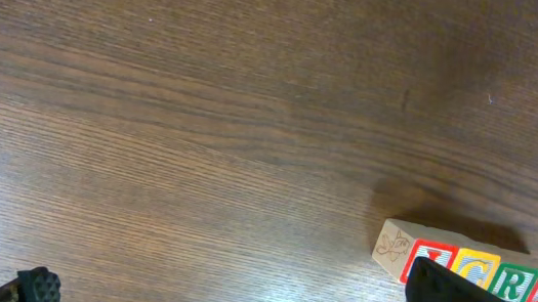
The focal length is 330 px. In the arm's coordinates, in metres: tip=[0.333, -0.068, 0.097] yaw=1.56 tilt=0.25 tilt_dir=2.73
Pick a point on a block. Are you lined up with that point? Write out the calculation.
Block: pixel (514, 277)
Going straight down, the gripper lands at: (203, 182)
Error right in the image ~ 0.193 m
Error up in the image ~ -0.057 m
Image right, in the arm's axes = (cos(yaw), sin(yaw)) = (cos(1.56), sin(1.56)) = (0.011, 1.000)
Image up, in the arm's axes = (-sin(yaw), cos(yaw)) = (-1.000, 0.011)
Move = error right * image right + error up * image up = 0.193 * (0.011, 1.000) + (-0.057) * (-1.000, 0.011) = (0.059, 0.192) m
New position = tip + move = (0.333, -0.068) + (0.059, 0.192) = (0.392, 0.124) m
Distance to move = sqrt(0.059**2 + 0.192**2) = 0.201 m
Lined up (within 0.02 m)? 0.201 >= 0.02, so no
